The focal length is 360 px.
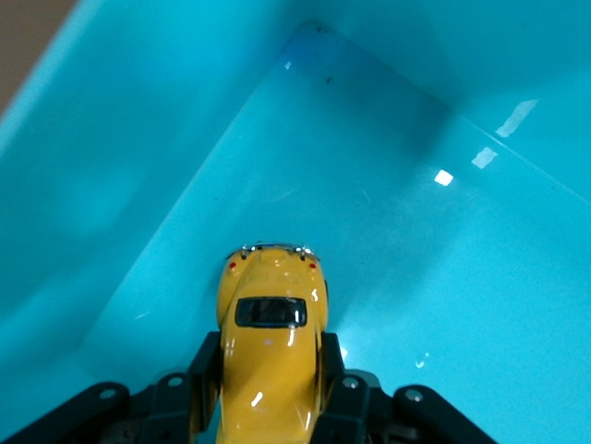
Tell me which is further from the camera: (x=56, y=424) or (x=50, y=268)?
(x=50, y=268)

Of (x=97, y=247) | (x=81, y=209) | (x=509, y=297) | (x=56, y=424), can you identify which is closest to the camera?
(x=56, y=424)

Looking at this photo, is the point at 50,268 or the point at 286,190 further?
the point at 286,190

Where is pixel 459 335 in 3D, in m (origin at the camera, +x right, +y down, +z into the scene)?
(0.081, 0.056, 0.177)

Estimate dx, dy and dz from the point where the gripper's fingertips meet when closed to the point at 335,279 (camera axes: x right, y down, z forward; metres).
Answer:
(0.030, -0.031, 0.018)

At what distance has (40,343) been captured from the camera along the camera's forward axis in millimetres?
162

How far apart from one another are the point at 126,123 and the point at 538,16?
0.14 meters

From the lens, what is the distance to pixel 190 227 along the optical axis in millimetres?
187

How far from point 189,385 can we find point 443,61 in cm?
16.0

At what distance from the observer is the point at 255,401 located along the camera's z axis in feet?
0.41

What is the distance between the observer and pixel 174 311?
18.7cm

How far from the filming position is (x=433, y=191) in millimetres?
178

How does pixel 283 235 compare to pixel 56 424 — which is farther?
pixel 283 235

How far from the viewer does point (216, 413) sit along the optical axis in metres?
0.16

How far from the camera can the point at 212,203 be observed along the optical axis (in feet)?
0.61

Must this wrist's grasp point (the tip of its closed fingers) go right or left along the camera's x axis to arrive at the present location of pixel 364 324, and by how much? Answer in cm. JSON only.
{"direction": "right", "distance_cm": 4.4}

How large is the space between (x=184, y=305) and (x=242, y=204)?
61 millimetres

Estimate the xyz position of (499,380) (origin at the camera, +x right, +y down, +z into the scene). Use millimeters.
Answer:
(100, 78, 176)

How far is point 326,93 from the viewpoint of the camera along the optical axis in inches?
7.16

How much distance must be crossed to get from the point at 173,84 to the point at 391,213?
0.11 m

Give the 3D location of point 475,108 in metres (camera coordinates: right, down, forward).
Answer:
(0.083, -0.054, 0.166)

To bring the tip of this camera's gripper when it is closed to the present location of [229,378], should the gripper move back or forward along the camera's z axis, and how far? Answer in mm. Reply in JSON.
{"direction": "back", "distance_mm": 35}

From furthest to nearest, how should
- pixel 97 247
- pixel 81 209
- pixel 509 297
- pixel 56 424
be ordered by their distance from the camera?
pixel 509 297
pixel 97 247
pixel 81 209
pixel 56 424

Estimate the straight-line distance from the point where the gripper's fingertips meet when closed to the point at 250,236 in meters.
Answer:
0.06

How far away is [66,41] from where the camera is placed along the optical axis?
86 millimetres

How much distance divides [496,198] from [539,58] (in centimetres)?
7.1

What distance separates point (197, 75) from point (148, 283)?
0.11m
